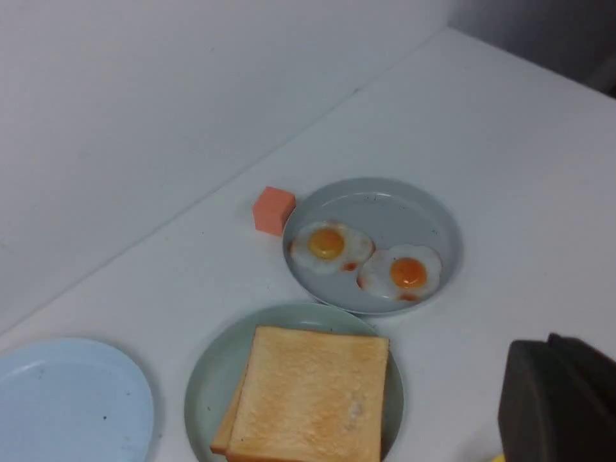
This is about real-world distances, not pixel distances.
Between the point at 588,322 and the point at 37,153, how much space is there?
20.07 inches

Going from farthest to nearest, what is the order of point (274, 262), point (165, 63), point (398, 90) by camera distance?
point (398, 90) > point (274, 262) > point (165, 63)

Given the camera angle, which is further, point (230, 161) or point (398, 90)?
point (398, 90)

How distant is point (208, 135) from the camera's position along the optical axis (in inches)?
24.29

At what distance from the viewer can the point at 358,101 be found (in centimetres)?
76.0

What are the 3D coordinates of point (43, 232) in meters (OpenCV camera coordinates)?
(-0.240, 0.002, 0.535)

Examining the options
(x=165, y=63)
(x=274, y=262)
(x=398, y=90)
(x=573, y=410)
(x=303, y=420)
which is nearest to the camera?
(x=573, y=410)

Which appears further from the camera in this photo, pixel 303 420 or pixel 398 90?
pixel 398 90

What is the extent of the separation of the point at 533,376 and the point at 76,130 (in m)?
0.477

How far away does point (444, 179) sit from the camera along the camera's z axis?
0.664 meters

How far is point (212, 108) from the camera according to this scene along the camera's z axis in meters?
0.599

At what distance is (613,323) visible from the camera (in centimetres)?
53.7

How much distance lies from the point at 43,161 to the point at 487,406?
0.428 meters

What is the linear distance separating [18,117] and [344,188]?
1.059ft

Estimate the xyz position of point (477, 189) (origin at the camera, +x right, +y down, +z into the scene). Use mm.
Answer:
(191, -47, 653)

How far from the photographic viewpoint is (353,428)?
0.434m

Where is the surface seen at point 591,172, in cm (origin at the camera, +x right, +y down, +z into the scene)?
(32.6, -6.7, 66.2)

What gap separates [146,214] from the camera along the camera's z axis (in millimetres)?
615

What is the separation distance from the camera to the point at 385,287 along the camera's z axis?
562 millimetres

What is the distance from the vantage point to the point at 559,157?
2.229ft

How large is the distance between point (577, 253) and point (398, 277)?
18.9cm

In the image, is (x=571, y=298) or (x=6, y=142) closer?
(x=6, y=142)

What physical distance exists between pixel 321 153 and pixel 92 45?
305 mm
